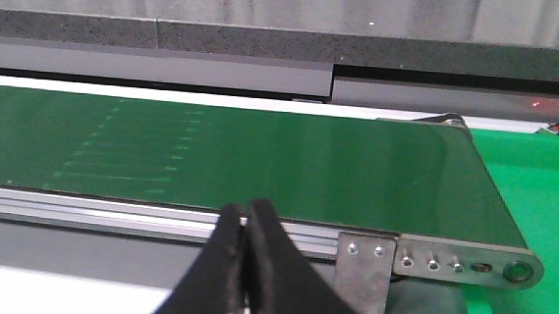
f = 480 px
The alignment correction needed for the metal bracket at (x=365, y=255) in the gripper's frame is 0.07 m right and 0.12 m down.
The camera depth at the metal bracket at (x=365, y=255) is 0.29 m.
